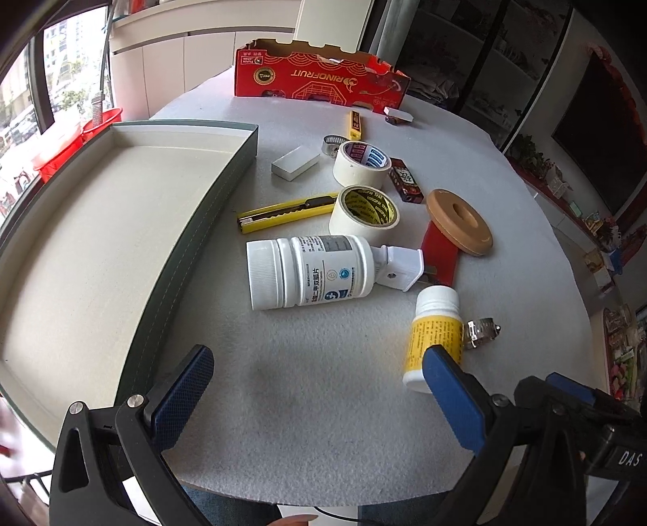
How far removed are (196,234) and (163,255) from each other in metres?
0.034

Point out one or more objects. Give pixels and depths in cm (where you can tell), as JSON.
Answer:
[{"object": "yellow stick", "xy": [355, 123], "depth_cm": 29.8}, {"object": "white block", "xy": [294, 164], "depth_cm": 21.3}, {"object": "dark small box", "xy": [405, 185], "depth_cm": 23.1}, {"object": "large white bottle", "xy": [309, 271], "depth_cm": 12.6}, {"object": "white plug", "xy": [400, 264], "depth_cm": 15.4}, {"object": "tan ring", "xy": [459, 229]}]

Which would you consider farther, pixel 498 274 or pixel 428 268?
pixel 498 274

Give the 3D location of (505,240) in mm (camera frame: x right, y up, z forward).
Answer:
(240, 46, 249)

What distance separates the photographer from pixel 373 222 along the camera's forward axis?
20.3 cm

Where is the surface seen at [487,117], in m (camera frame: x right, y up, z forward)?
(1.072, 0.996, 1.046)

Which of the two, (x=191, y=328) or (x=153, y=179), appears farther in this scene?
(x=153, y=179)

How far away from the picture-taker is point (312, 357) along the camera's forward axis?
0.453 feet

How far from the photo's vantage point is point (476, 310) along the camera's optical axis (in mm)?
180

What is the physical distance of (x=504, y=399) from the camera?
61 mm

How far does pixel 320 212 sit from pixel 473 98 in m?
1.594

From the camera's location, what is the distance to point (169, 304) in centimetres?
12.1

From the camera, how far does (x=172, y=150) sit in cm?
21.1

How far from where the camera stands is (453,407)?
73mm

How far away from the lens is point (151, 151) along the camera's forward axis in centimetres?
20.5

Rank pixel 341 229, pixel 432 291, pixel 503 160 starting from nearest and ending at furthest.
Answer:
pixel 432 291 → pixel 341 229 → pixel 503 160

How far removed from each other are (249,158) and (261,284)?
146mm

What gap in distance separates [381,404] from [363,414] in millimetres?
13
